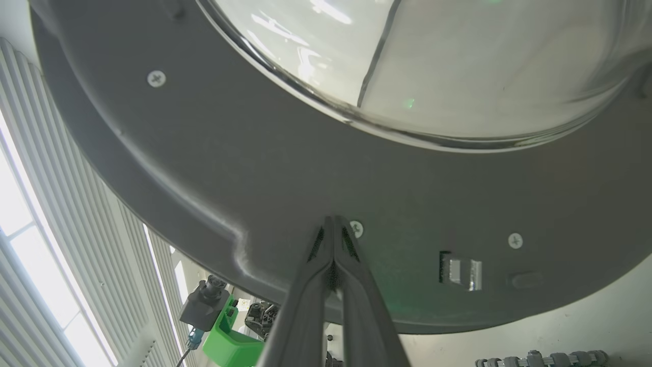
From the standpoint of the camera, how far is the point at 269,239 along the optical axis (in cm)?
10.9

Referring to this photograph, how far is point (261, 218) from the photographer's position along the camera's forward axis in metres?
0.109

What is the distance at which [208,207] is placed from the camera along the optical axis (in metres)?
0.108
